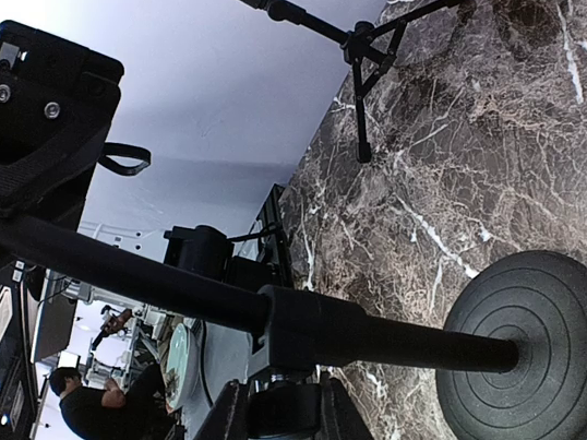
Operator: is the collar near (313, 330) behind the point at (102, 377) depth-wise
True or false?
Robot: False.
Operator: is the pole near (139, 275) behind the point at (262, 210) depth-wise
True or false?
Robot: False.
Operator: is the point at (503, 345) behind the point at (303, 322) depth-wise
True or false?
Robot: True.
